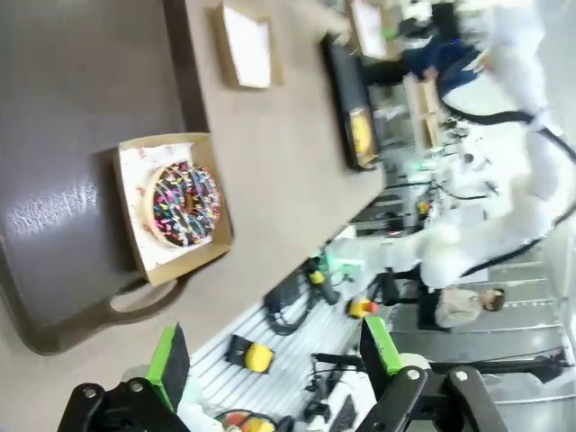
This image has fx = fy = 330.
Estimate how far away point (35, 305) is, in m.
0.223
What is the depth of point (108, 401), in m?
0.080
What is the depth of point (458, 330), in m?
3.487
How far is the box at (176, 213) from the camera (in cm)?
35.6
